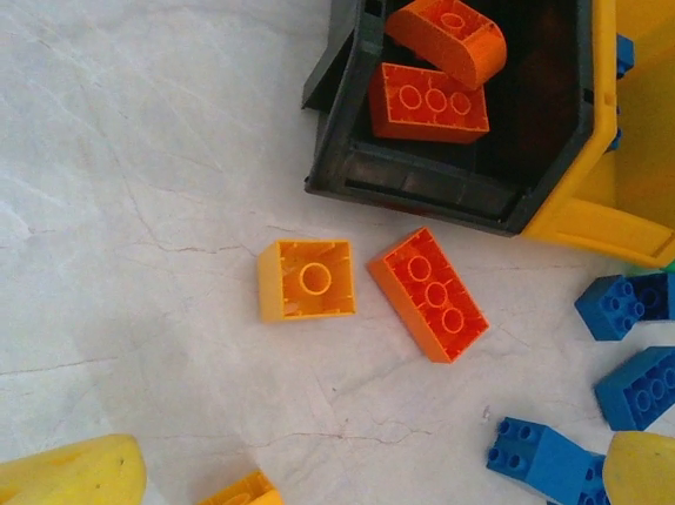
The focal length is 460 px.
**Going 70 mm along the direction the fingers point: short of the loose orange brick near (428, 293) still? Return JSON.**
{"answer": true}

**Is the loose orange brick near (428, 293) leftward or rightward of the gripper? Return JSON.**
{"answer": "right"}

